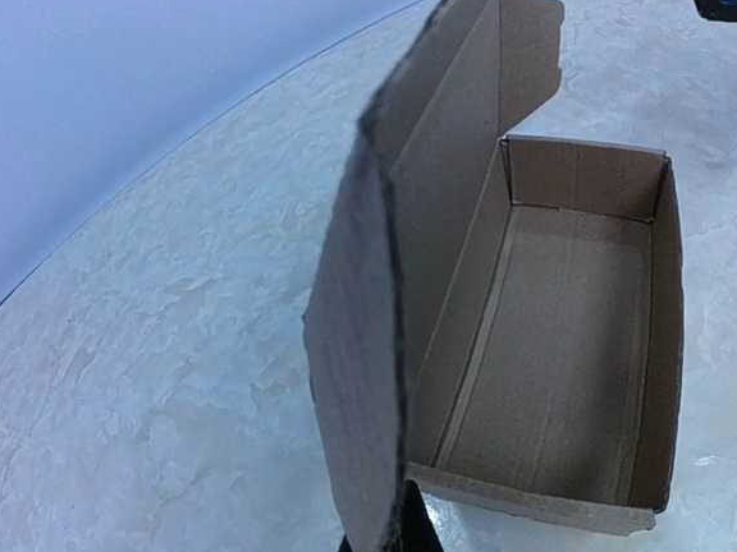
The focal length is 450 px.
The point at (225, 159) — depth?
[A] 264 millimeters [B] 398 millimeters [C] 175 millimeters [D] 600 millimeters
[B]

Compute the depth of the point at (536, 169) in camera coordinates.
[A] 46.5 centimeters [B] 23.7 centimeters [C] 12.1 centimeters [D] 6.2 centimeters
[B]

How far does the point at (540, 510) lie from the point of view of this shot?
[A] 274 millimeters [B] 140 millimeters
[B]

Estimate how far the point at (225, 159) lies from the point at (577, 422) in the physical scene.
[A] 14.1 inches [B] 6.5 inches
[A]

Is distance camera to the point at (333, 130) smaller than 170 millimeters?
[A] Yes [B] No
[B]

